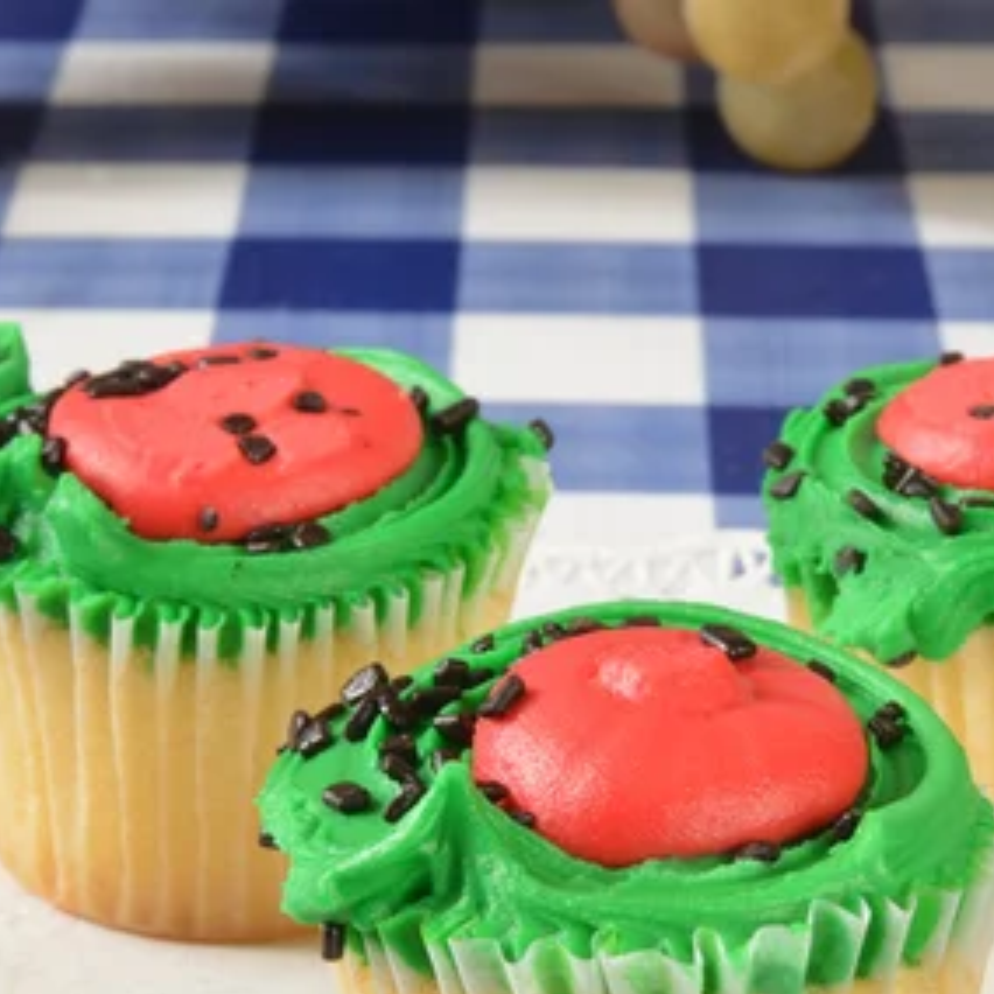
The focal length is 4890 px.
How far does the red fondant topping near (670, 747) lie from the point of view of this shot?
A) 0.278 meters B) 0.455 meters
B
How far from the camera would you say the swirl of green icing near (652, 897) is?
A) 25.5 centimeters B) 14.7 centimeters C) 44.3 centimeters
C
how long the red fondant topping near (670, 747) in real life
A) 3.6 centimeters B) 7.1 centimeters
A
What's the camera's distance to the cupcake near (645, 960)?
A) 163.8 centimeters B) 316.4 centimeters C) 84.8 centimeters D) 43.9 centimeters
D
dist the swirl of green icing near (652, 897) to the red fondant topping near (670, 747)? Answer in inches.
0.7 inches.
